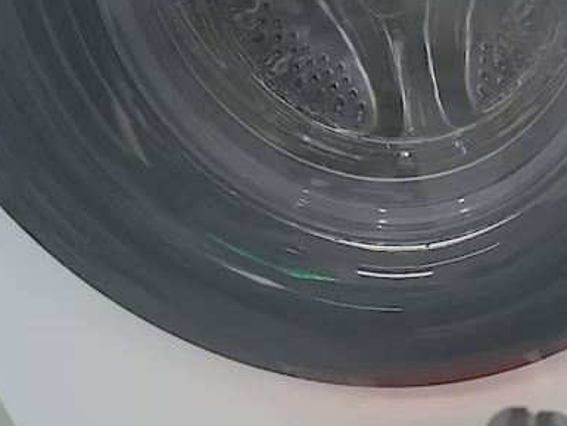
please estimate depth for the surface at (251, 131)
Approximately 50.2 cm.
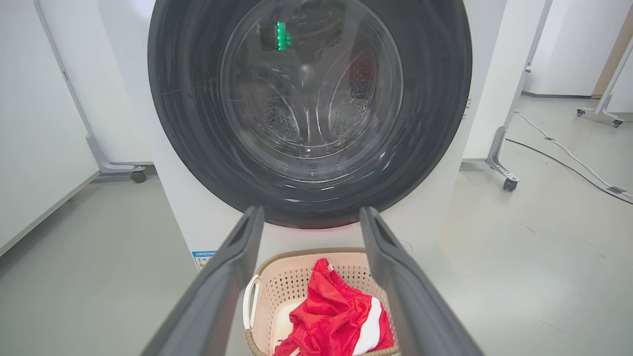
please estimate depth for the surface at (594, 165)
Approximately 120.6 cm.
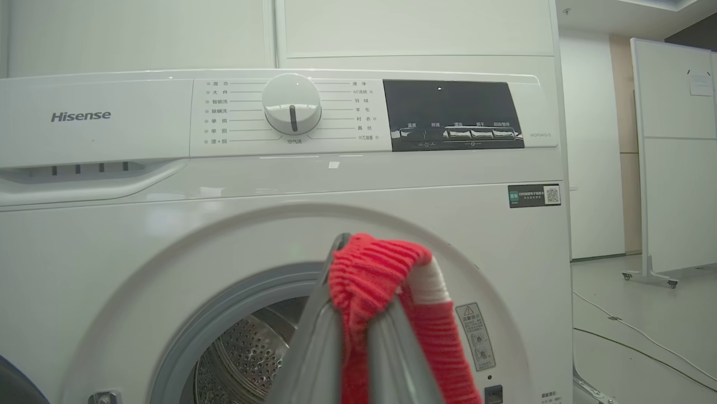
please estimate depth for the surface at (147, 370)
Approximately 24.0 cm.
